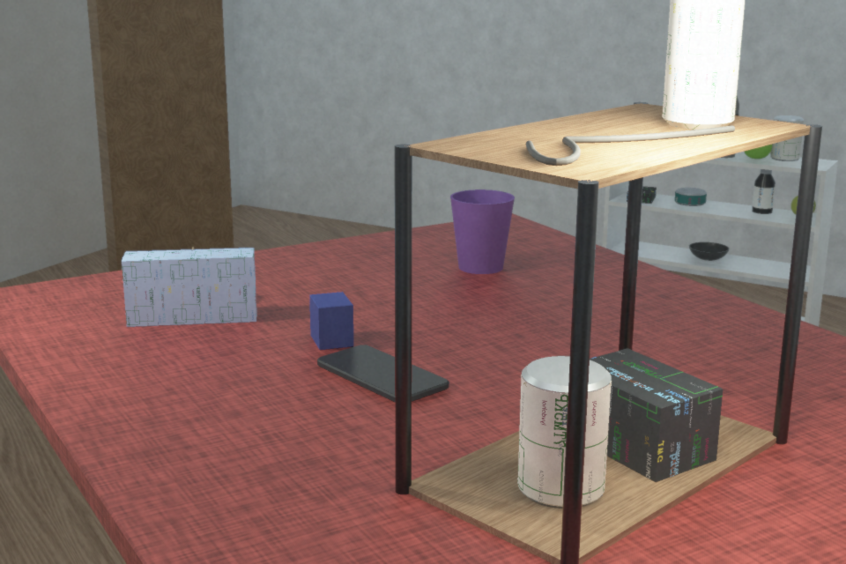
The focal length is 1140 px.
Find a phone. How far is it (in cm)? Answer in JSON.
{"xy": [379, 372], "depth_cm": 122.4}
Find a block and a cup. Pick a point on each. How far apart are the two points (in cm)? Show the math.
Block: pixel (331, 321), depth ≈ 130.2 cm
Cup: pixel (481, 229), depth ≈ 156.7 cm
Difference across the image ≈ 21.9 cm
Depth difference = 156.7 - 130.2 = 26.5 cm
Straight-line distance = √(difference across the image² + depth difference²) = √(21.9² + 26.5²) = 34.4 cm
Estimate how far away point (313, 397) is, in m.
1.180
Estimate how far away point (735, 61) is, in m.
0.958
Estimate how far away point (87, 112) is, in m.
4.658
